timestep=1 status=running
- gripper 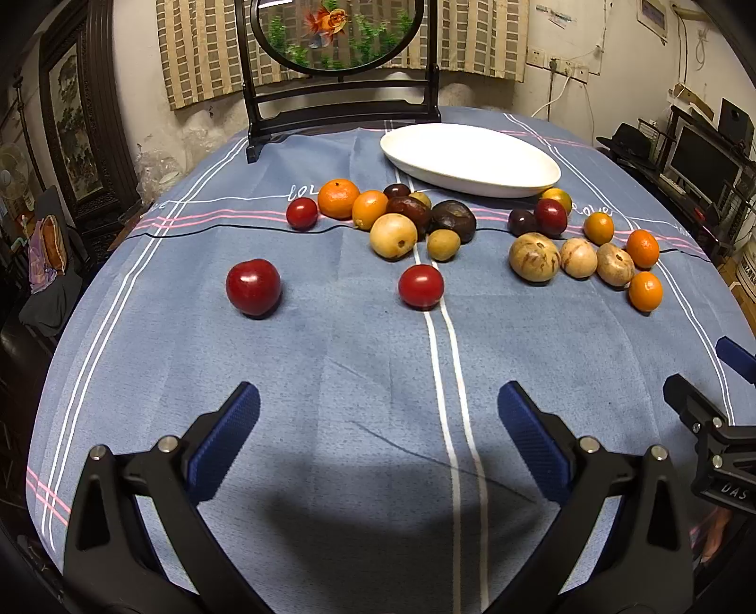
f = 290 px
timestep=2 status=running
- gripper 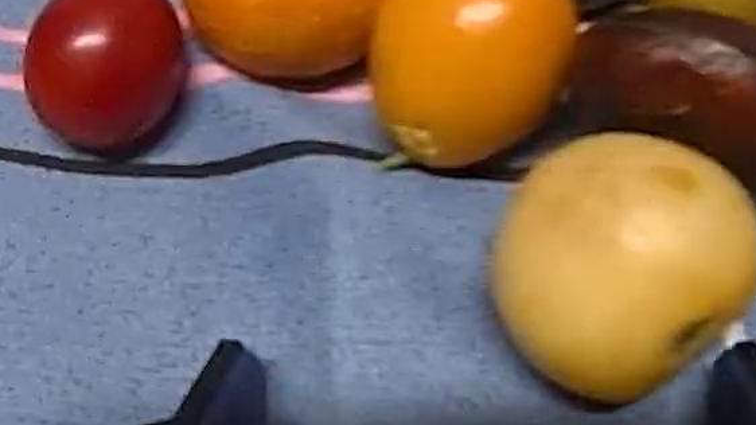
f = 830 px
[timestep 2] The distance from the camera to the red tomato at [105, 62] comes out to 133 mm.
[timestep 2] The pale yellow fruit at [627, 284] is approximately 38 mm in width.
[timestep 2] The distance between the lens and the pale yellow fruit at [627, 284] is 104 mm.
